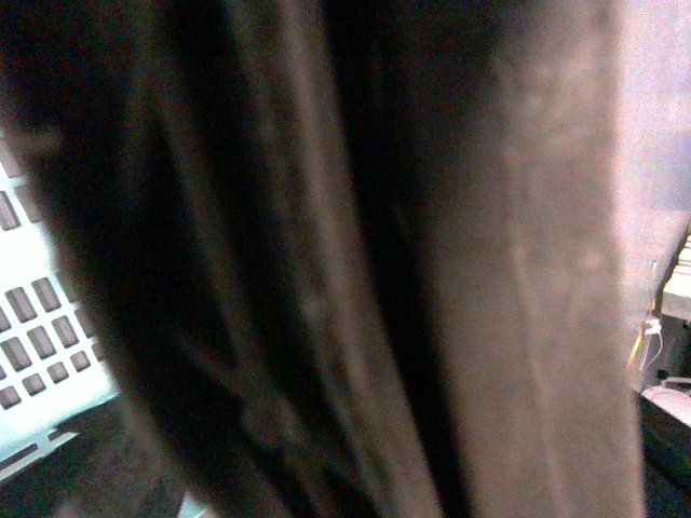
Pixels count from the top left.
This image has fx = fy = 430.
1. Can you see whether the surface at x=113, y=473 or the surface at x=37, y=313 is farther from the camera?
the surface at x=37, y=313
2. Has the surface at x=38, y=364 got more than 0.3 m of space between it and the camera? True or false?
false
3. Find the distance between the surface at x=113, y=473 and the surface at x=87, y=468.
0.004 m
